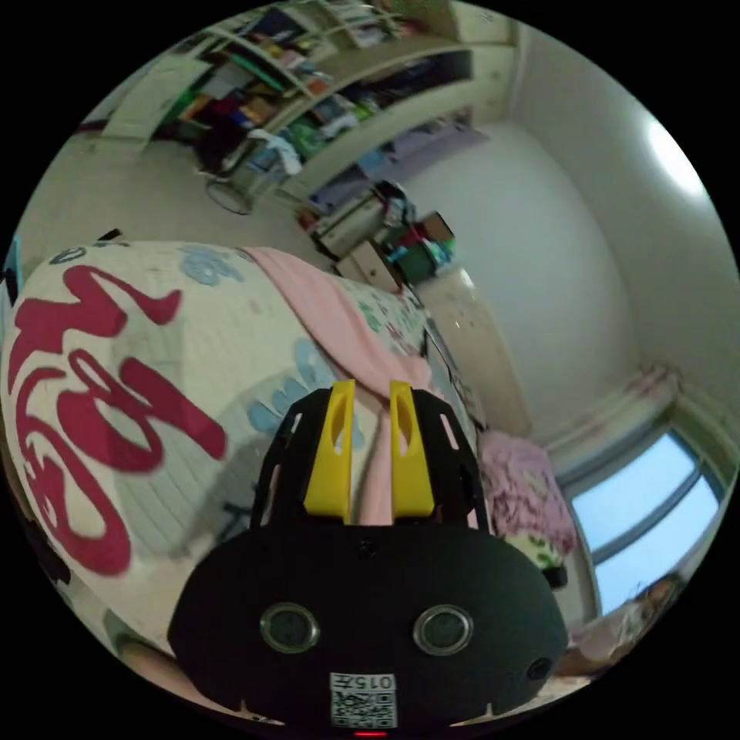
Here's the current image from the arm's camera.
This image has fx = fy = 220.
Question: Compute the depth of the spot at (539, 464) in camera coordinates. (in centimetres) Format: JSON
Answer: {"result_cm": 139}

Question: Judging from the image, how far is the spot at (489, 267) from the spot at (493, 314) (centimetres)? Format: JSON
Answer: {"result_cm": 56}

Question: What depth would a depth sensor at the camera report for the spot at (493, 314) (centimetres)? Format: JSON
Answer: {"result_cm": 223}

Question: How far back from the lens is the spot at (485, 225) (centimetres)? Format: JSON
Answer: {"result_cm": 196}

